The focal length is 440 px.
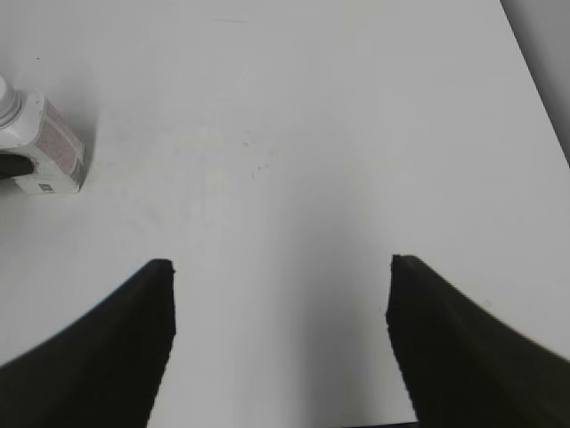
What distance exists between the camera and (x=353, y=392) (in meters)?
0.353

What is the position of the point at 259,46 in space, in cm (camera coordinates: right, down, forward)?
(-3.2, -17.5, 50.9)

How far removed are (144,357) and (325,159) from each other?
1.186ft

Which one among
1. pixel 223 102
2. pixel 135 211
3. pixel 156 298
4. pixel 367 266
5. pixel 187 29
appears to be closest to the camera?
pixel 156 298

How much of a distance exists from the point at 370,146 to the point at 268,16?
0.701 ft

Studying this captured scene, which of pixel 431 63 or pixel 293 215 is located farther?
pixel 431 63

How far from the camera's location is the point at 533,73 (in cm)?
50.6

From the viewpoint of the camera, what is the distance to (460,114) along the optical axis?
462 millimetres

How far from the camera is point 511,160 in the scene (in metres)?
0.437

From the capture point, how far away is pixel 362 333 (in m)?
0.372

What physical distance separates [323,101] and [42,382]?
0.436 metres

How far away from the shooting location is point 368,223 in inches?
16.26

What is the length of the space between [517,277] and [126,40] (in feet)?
1.589

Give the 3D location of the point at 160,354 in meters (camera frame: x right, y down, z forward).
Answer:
(-0.031, 0.039, 0.108)

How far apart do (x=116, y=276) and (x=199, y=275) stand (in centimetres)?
7.4

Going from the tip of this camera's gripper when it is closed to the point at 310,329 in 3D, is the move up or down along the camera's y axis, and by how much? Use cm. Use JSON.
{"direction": "down", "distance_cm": 8.7}

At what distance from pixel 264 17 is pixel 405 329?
492 millimetres

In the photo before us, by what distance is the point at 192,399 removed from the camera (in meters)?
0.353

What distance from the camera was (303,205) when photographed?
1.386ft

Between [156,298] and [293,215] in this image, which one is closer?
[156,298]

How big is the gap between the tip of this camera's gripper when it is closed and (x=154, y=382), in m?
0.039

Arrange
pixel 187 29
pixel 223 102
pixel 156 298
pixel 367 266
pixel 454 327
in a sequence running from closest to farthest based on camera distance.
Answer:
pixel 454 327 → pixel 156 298 → pixel 367 266 → pixel 223 102 → pixel 187 29

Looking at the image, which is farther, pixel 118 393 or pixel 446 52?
pixel 446 52

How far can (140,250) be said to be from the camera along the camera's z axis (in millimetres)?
406

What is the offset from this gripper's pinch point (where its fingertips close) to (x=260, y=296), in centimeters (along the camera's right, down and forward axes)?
(-2.2, 6.2, 26.5)

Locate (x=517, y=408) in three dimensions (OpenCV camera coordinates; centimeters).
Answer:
(3.2, 2.9, 6.0)

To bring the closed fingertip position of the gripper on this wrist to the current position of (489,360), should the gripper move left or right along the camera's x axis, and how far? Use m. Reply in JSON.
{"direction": "right", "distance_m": 0.034}
